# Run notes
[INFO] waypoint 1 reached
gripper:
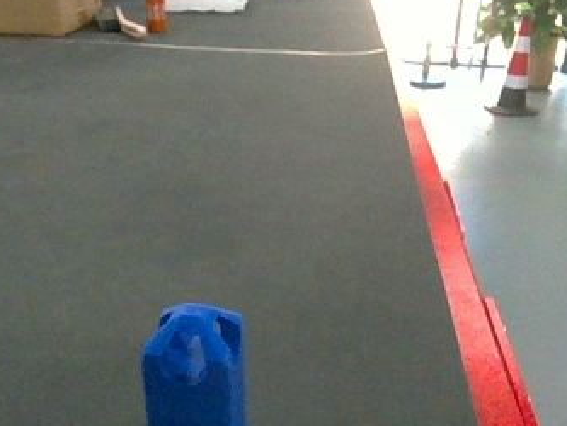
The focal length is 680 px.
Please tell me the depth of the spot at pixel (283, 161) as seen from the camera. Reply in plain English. 844 millimetres or so.
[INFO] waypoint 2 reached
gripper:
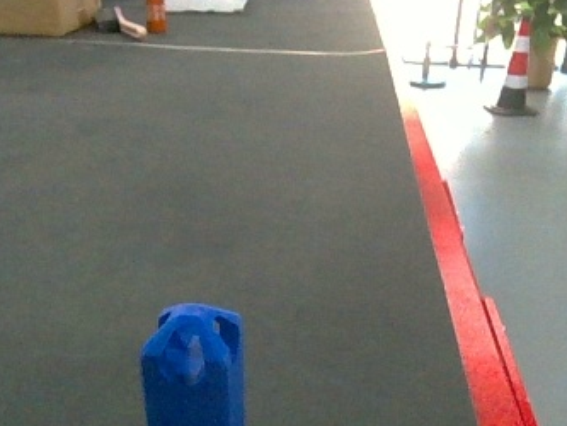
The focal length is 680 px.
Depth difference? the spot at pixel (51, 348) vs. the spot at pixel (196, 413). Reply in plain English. Roughly 132 millimetres farther from the camera.
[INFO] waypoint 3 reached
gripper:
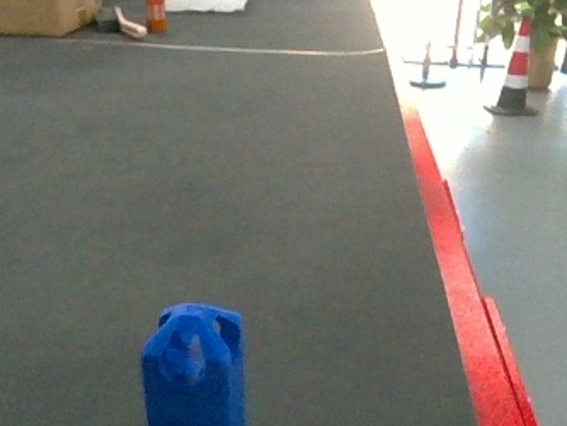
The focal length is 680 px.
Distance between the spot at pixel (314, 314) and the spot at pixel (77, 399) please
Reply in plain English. Just about 185 millimetres.
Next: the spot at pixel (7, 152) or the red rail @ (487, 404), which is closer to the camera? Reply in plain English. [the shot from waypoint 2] The red rail @ (487, 404) is nearer the lens.
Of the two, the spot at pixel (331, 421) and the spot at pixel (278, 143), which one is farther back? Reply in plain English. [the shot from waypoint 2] That's the spot at pixel (278, 143).
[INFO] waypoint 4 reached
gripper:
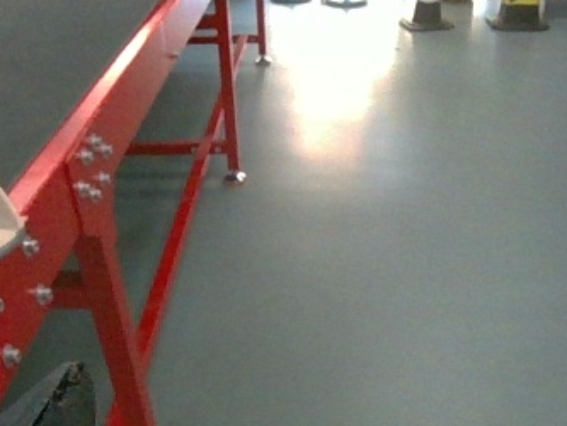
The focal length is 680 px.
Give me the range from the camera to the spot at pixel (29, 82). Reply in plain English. It's about 991 millimetres away.
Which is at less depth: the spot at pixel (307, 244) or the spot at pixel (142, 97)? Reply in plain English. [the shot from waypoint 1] Going with the spot at pixel (307, 244).
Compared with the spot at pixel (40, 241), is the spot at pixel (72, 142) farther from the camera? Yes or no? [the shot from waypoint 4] Yes.
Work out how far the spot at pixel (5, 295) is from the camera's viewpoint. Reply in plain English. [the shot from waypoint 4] Close to 569 millimetres.
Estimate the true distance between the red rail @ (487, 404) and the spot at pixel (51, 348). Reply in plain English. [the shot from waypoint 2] They're about 297 millimetres apart.
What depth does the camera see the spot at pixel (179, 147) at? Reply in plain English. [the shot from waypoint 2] About 883 millimetres from the camera.
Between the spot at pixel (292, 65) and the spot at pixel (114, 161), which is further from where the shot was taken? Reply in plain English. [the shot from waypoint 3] That's the spot at pixel (292, 65).
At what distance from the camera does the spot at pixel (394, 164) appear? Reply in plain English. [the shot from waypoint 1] Depth: 845 millimetres.
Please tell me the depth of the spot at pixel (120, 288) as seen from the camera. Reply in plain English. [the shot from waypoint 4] It's 951 millimetres away.
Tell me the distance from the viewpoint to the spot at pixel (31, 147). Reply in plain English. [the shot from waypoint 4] Its depth is about 800 millimetres.
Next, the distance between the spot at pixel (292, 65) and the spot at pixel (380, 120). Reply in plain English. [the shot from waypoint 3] Approximately 364 millimetres.
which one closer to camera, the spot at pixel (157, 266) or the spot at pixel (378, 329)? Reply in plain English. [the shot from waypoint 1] It looks like the spot at pixel (378, 329) is nearer.
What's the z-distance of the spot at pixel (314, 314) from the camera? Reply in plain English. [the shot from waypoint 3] Approximately 516 millimetres.
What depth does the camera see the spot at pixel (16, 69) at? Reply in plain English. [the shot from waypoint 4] Maybe 1044 millimetres.
